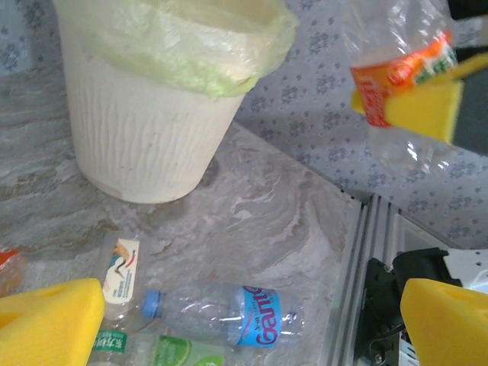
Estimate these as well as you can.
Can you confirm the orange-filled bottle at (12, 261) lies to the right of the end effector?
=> No
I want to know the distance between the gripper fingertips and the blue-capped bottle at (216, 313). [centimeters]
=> My estimate: 29.3 cm.
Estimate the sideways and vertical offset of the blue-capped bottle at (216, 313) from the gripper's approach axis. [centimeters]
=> The gripper should go 4.1 cm to the left and 22.2 cm down.
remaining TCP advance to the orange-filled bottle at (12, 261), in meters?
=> Roughly 0.170 m ahead of the tips.
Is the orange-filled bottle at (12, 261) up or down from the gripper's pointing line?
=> Shift down.
